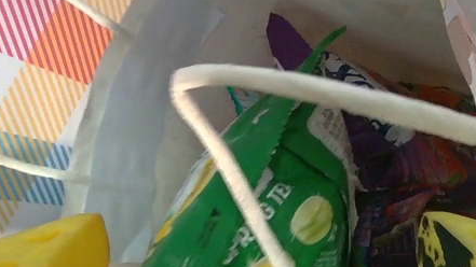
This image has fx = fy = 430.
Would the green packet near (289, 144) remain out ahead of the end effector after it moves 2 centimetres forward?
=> Yes
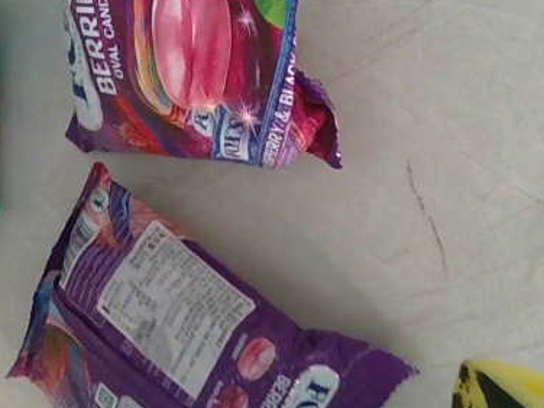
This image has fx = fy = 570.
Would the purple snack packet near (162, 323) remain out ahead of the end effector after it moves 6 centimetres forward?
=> Yes
